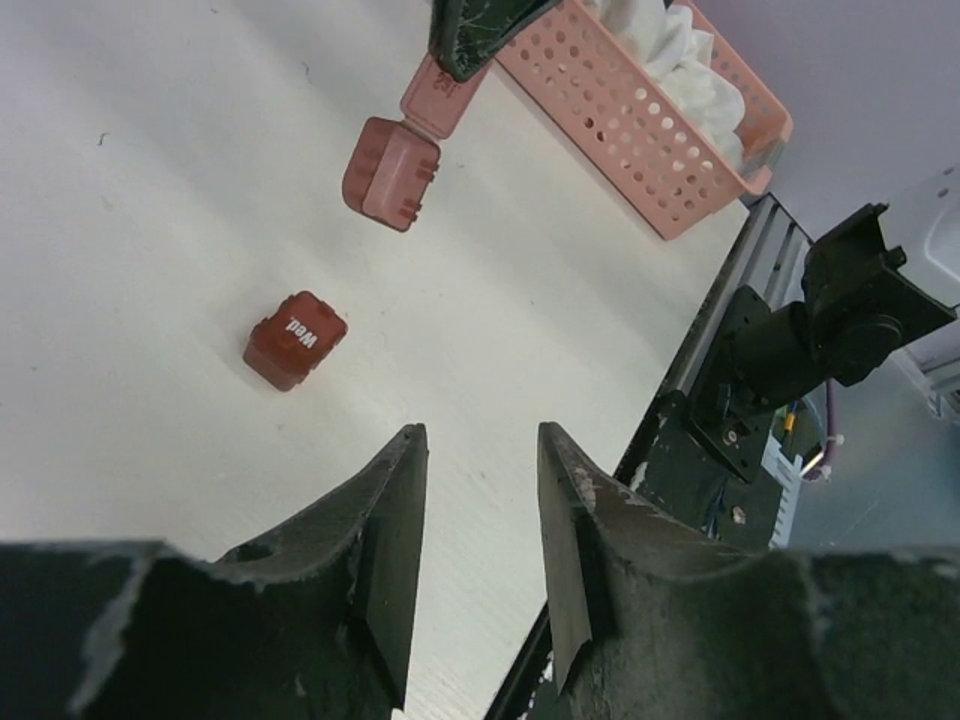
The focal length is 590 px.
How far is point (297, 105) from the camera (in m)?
0.341
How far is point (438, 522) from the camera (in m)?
0.274
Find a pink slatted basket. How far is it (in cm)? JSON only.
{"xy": [572, 66], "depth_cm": 45.1}
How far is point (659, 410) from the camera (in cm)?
39.8
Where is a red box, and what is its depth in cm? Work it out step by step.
Location: (291, 341)
Edge pixels: (259, 374), (326, 303)
Apparent size = √((326 − 259)² + (374 − 303)²) = 98 px
Actual size ≈ 4.2 cm
Distance from the camera = focal length × actual size ÷ apparent size = 590 × 4.2 ÷ 98 = 25.3 cm
